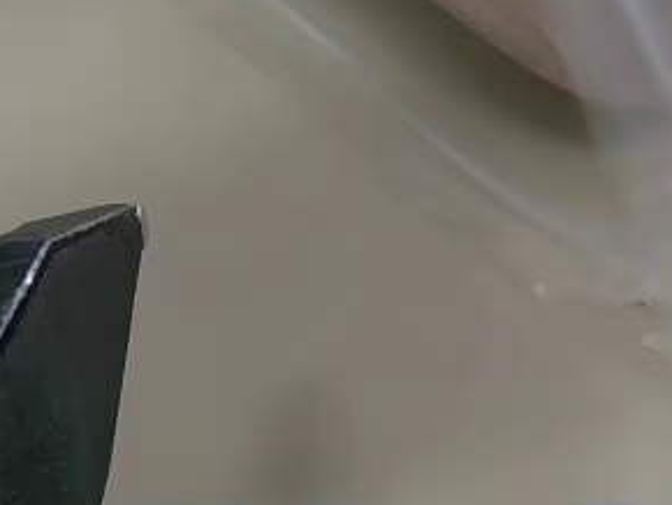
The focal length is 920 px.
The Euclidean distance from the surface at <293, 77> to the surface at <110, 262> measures 7.5 cm.
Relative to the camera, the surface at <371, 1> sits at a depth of 16.1 cm.
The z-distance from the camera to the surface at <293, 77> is 15.8 cm.
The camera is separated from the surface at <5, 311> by 6.8 cm.
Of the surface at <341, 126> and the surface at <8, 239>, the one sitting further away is the surface at <341, 126>.
